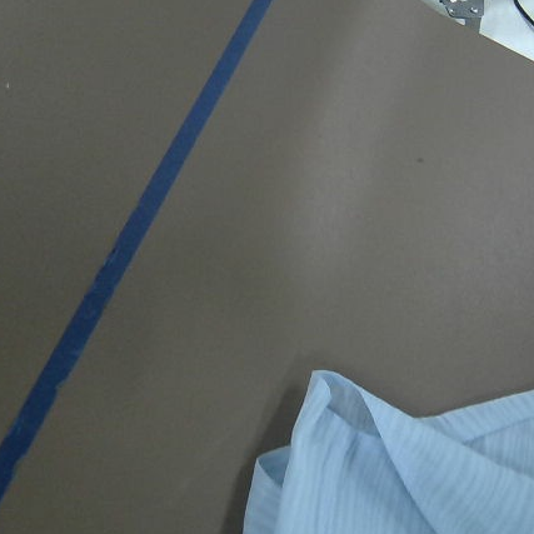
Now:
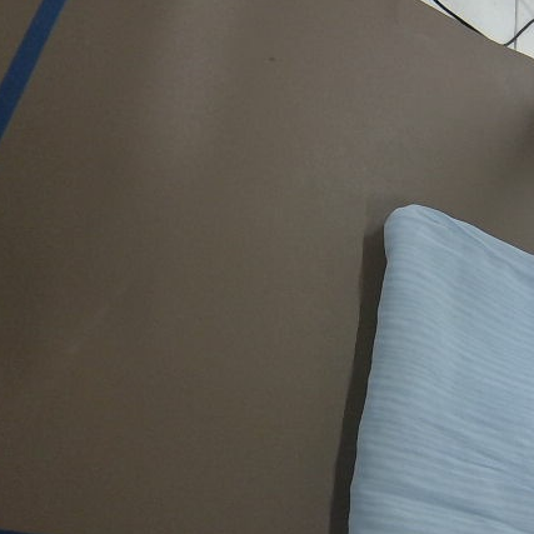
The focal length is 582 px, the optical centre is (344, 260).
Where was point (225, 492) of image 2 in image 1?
out of view
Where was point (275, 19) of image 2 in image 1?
[433, 117]
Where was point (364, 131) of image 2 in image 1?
[521, 234]
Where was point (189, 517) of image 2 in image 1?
out of view
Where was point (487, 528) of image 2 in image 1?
out of view
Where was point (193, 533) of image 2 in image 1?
out of view
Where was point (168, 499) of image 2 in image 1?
out of view
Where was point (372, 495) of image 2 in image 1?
out of view
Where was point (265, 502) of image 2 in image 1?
out of view
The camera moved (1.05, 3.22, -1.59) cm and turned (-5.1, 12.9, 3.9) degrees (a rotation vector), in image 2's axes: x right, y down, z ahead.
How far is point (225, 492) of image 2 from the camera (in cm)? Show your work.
Same point in image 1: out of view, so can't triangulate
Estimated depth ≈ 27.1 cm
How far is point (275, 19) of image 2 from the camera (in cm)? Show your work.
Same point in image 1: (433, 117)
Lens distortion: small
With the camera's turn undone = (433, 117) rotated by (5.1, -12.9, -3.9) degrees = (290, 60)
Parallax in y = 60 - 19 = 41 px
Pixels from centre = 60 - 260 = -200 px
Depth = (focal length · move down - pixels from centre · move ahead) / parallax = (582 · 3.22 - (-200) · (-1.59)) / 41 = (1874.04 - 318) / 41 = 1556.04 / 41 = 38.0 cm
